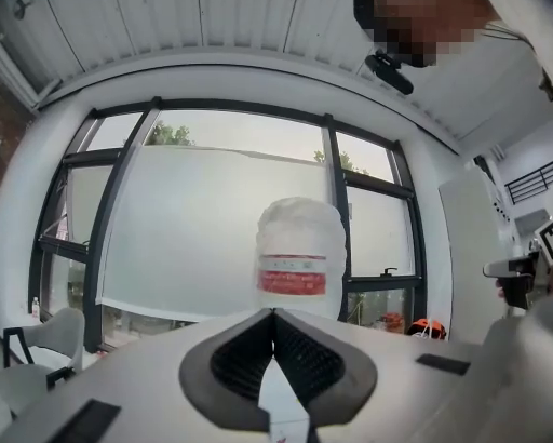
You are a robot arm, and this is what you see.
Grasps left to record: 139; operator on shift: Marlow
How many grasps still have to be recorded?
There are 139 grasps left to record.
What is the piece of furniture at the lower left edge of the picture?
A light-coloured chair
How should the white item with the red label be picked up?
Gently, around its sides, without squashing it
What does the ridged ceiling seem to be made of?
Painted metal sheeting
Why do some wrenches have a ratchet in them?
A ratchet lets you keep turning a fastener without lifting the wrench off and repositioning it each time.
Which is the more faraway one, the point at x=387, y=316 or the point at x=139, y=130? Answer in a sentence.
Of the point at x=387, y=316 and the point at x=139, y=130, the more distant from the viewpoint is the point at x=387, y=316.
Report the depth value at the bottle seen at x=298, y=258. Report lengths in cm. Answer in a sentence.
The bottle seen at x=298, y=258 appears at a camera distance of 38.9 centimeters.
